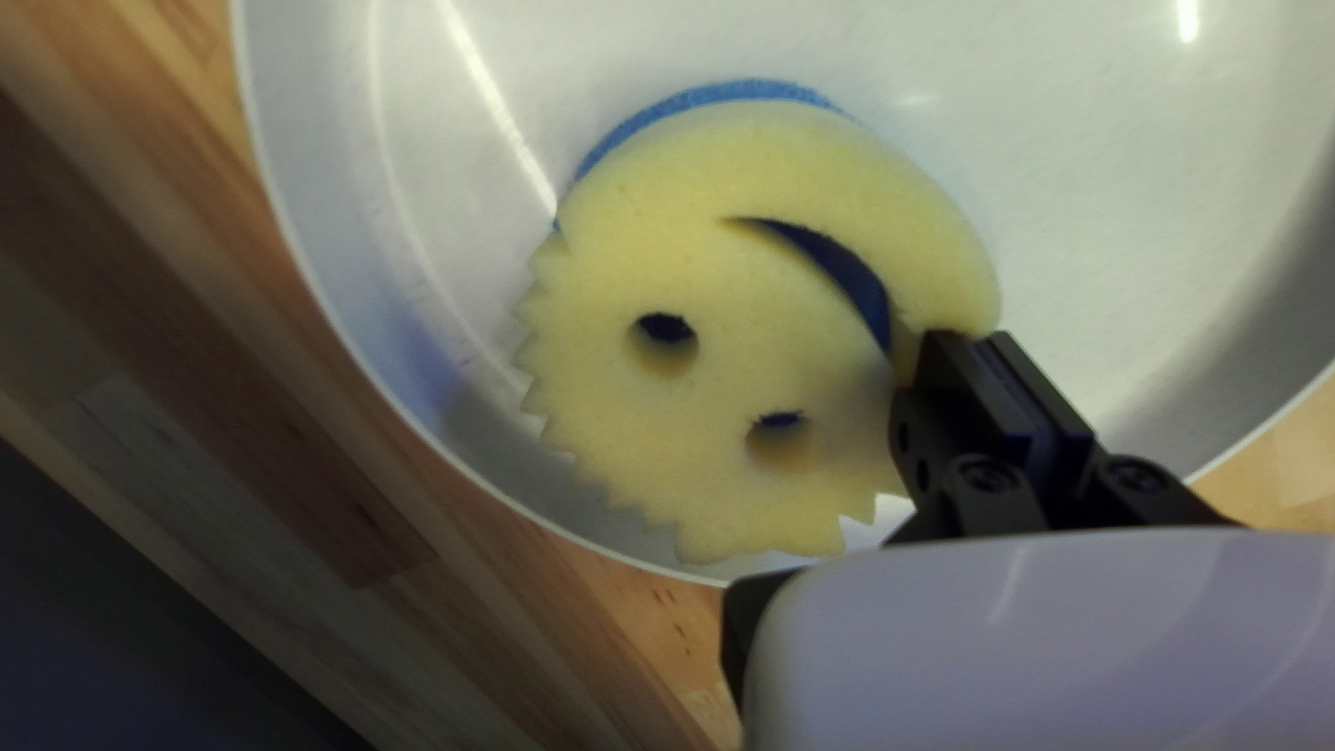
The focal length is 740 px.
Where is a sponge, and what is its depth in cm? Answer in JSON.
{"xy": [721, 343], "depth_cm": 15.8}
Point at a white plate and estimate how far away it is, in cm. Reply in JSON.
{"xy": [1044, 156], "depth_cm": 17.2}
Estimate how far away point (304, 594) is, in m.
0.248
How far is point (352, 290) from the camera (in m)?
0.169
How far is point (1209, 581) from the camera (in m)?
0.074
